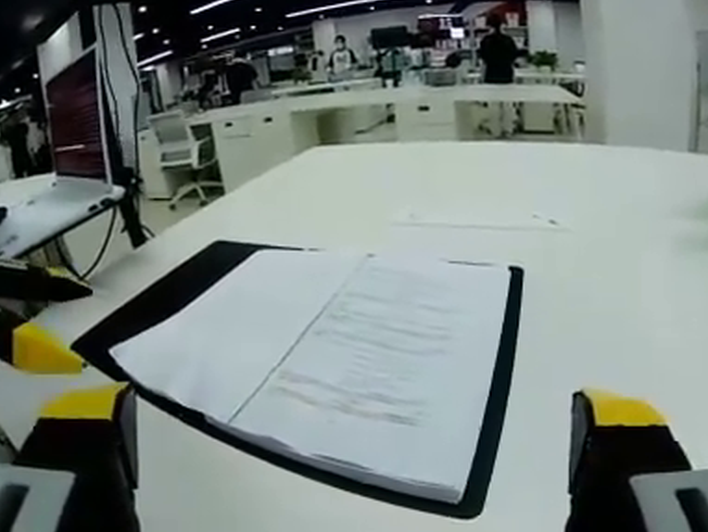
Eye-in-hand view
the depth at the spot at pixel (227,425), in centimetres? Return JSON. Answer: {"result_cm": 28.5}
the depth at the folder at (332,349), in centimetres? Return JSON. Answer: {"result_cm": 35.7}
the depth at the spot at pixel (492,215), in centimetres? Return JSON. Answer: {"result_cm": 59.7}
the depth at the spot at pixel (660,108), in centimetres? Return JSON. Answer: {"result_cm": 192.1}
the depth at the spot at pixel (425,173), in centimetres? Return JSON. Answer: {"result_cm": 83.4}
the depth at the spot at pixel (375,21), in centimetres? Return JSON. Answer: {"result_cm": 531.3}
